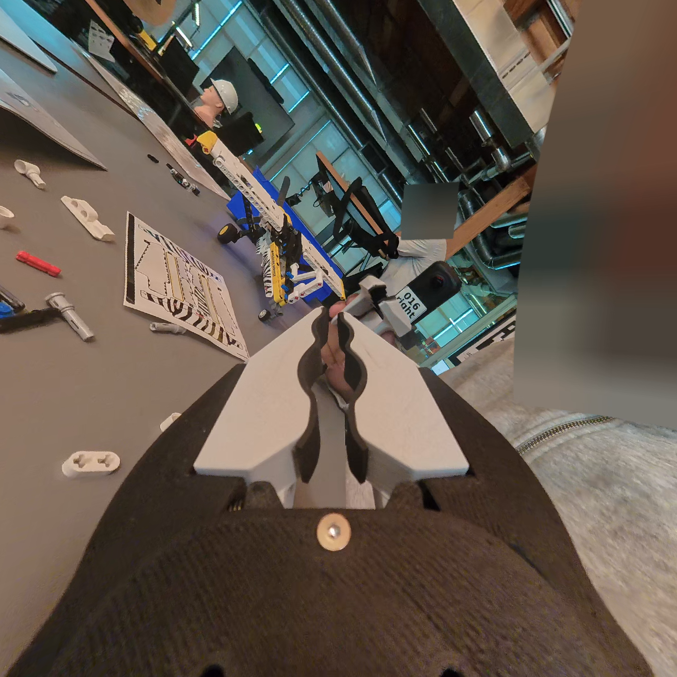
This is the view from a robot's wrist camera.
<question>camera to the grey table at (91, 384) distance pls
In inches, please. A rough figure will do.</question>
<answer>5</answer>
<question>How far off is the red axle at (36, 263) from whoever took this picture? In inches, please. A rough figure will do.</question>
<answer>5</answer>
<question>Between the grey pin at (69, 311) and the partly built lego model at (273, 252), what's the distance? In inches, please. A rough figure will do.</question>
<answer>10</answer>
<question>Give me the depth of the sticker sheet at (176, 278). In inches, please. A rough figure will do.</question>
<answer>9</answer>
